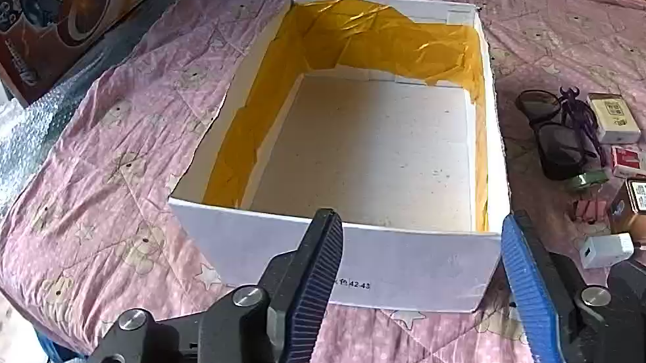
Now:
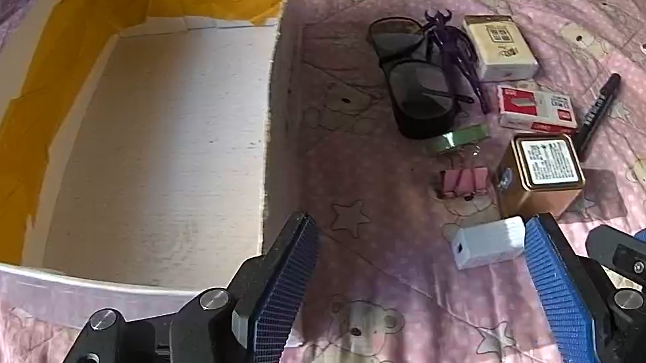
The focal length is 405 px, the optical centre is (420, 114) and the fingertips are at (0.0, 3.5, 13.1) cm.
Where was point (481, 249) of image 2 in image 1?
[603, 251]
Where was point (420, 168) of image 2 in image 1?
[558, 200]
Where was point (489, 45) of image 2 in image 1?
[606, 116]
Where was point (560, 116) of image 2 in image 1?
out of view
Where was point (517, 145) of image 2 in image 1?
[629, 184]
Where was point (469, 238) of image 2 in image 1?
[595, 244]
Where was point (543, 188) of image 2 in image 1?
[645, 213]
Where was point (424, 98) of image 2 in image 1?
[561, 151]
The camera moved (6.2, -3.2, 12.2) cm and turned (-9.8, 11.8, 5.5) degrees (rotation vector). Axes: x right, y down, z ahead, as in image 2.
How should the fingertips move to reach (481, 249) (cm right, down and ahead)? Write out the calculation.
Same point in image 1: (603, 251)
Lens distortion: too large to triangulate
Estimated depth ~ 23.9 cm
Right of the camera ~ 3.7 cm
Down from the camera ~ 8.4 cm
From the fingertips = (right, down, depth) - fingertips = (3.7, 8.4, 23.9) - (0.0, 3.5, 13.1) = (3.7, 4.9, 10.8) cm
Is that point where the fingertips would close? no
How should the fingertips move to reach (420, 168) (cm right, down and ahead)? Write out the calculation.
Same point in image 1: (558, 200)
Lens distortion: too large to triangulate
Estimated depth ~ 30.1 cm
Right of the camera = (x - centre x) * depth / focal length = (420 - 420) * 30.1 / 405 = 0.0 cm
Down from the camera = (y - centre y) * depth / focal length = (168 - 114) * 30.1 / 405 = 4.0 cm
From the fingertips = (right, down, depth) - fingertips = (0.0, 4.0, 30.1) - (0.0, 3.5, 13.1) = (0.0, 0.5, 17.0) cm
Is that point where the fingertips would close? no
